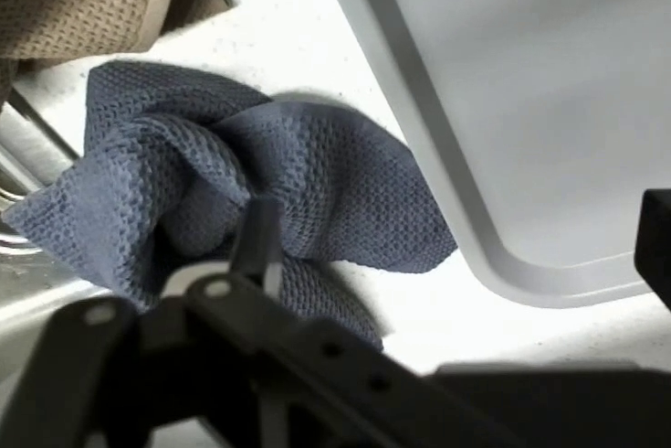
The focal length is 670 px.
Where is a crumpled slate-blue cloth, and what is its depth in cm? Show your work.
Pixel: (328, 179)
Edges: (72, 164), (447, 257)
Apparent span = √((447 - 72)² + (257 - 164)²) = 386 px
True span ≈ 20.5 cm
Distance = focal length × true span / apparent span = 670 × 20.5 / 386 = 35.6 cm
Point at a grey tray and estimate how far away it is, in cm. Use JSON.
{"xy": [656, 52], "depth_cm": 29.1}
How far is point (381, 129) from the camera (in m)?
0.330
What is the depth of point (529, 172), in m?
0.339
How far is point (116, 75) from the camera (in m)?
0.318
